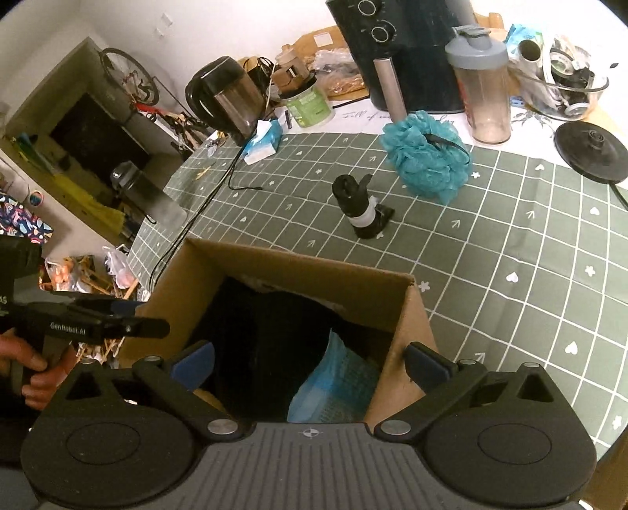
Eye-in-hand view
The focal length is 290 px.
Relative to the camera, the shaker bottle located at [485, 86] sits at a depth of 27.2 cm.
The distance between the lens and the cardboard box located at [306, 275] is 21.5 cm.
Looking through the camera, the kettle located at [228, 98] is about 63.9 cm away.
Between the blue packet located at [338, 388] and the teal bath pouf located at [428, 151], the nearer to the camera turns out to be the blue packet.
From the lens, the point at [233, 173] is about 68.5 cm away.
Looking at the point at [338, 214] and the point at [513, 310], the one further back is the point at [338, 214].
Seen from the camera, the point at [303, 160] lies further off than the black air fryer located at [397, 51] by about 19.9 cm.
The real-world distance between the cardboard box located at [306, 275] and the teal bath pouf located at [428, 151] is approximately 21.7 cm.
